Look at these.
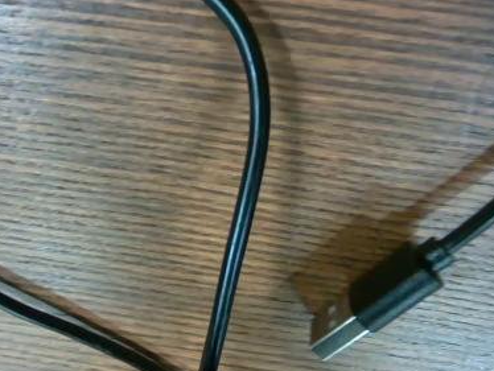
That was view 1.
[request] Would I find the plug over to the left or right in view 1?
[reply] Right.
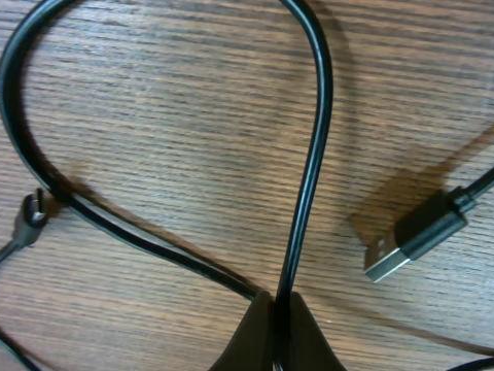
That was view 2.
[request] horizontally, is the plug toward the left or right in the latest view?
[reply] Right.
